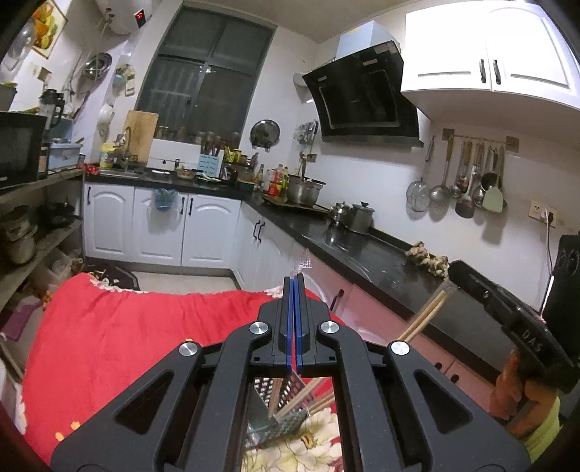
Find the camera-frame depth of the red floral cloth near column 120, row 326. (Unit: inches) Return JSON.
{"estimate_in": 13.9}
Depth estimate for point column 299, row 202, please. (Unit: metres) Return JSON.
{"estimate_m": 1.459}
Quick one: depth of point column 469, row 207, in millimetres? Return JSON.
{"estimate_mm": 763}
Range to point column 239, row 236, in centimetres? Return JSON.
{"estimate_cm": 165.7}
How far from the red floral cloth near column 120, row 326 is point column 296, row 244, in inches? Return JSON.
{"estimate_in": 29.5}
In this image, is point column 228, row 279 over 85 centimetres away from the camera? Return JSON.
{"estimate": true}
